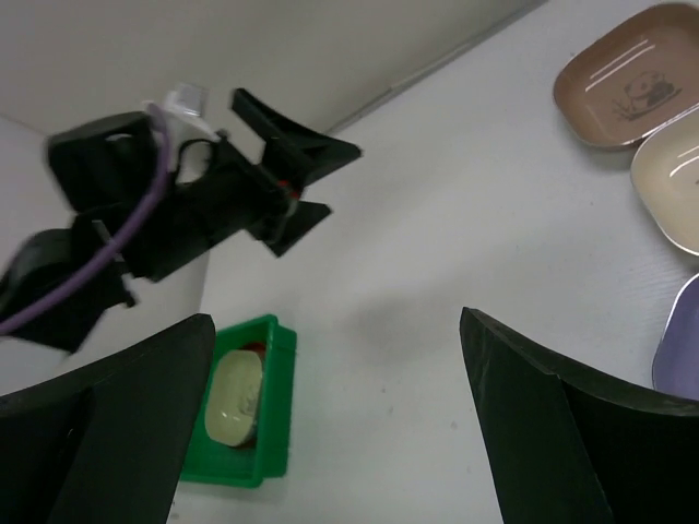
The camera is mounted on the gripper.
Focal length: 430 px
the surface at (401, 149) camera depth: 26.9 inches.
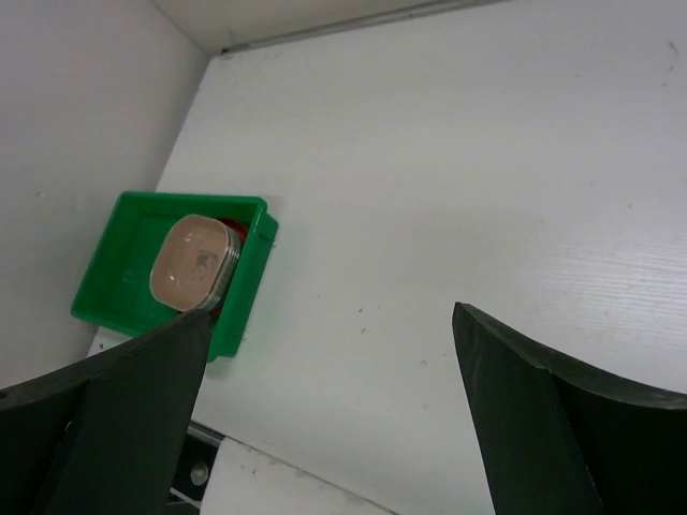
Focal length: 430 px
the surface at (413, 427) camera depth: 18.4 inches.
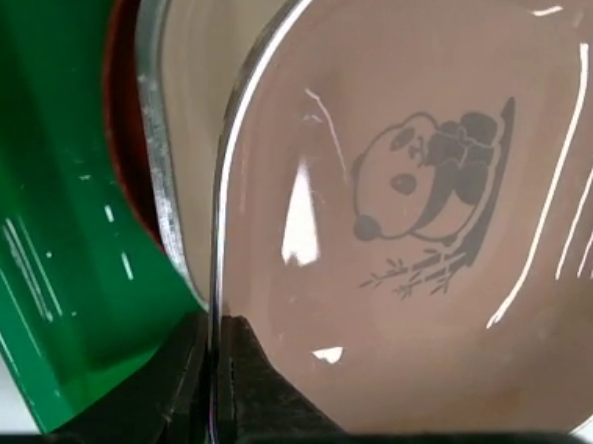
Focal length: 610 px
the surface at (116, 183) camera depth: 8.7 inches.
